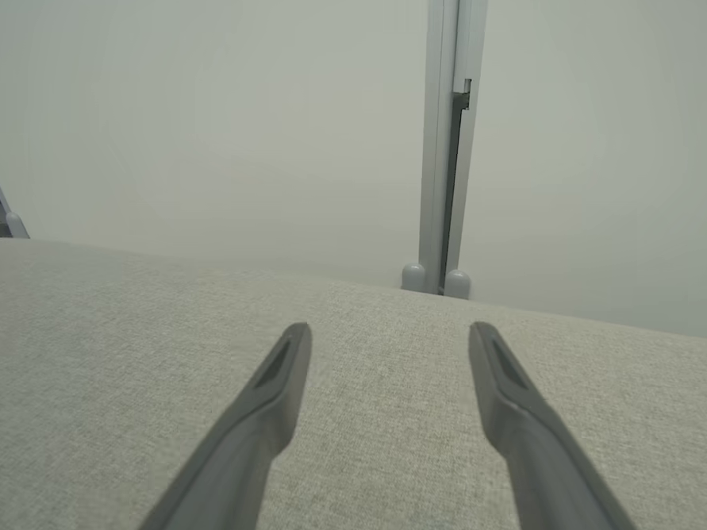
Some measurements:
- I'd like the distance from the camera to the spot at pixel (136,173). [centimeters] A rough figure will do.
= 77
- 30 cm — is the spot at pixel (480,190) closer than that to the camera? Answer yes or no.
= no
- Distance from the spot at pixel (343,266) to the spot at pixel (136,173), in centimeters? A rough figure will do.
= 42
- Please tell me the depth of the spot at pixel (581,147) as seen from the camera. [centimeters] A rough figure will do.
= 47
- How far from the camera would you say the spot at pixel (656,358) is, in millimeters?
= 221
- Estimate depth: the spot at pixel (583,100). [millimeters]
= 451
